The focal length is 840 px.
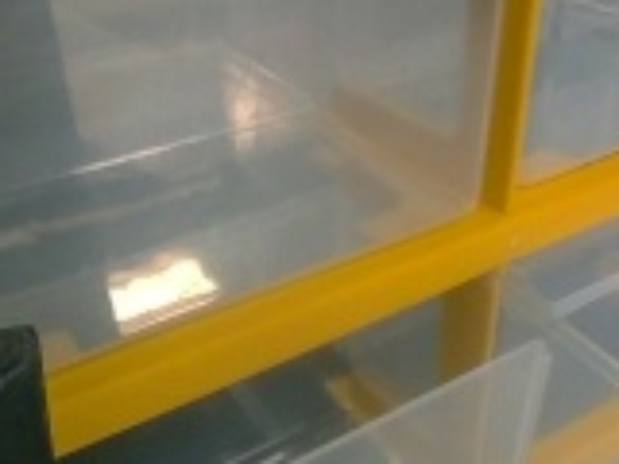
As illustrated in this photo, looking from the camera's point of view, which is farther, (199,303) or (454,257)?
(454,257)

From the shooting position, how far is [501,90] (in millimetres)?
164

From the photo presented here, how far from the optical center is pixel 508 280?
18.4 cm

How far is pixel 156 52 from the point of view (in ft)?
0.407

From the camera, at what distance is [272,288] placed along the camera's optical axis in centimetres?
15.6

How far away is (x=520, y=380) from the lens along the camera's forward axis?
0.173m

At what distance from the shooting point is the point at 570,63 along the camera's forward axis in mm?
174

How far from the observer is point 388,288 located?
16.5 centimetres

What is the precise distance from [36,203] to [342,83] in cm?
5.4

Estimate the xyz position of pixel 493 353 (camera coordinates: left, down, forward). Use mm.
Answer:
(-43, 28, 191)

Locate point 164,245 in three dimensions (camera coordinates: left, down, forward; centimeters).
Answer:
(2.4, 0.2, 14.0)

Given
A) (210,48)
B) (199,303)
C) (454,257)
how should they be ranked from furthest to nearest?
(454,257)
(199,303)
(210,48)

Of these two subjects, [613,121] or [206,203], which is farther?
[613,121]

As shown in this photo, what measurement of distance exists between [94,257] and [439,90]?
6.9 cm

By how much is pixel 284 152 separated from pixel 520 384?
0.073m

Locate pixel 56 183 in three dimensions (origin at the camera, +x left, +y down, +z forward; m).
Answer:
(0.037, -0.007, 0.125)

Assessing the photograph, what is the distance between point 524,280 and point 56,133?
0.108 meters

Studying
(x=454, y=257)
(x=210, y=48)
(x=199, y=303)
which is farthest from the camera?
(x=454, y=257)

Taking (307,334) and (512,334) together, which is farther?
(512,334)

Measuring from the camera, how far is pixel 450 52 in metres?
0.155

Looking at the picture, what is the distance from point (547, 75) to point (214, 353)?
0.087 meters

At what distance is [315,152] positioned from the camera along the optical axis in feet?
0.487

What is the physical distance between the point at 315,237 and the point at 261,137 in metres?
0.025
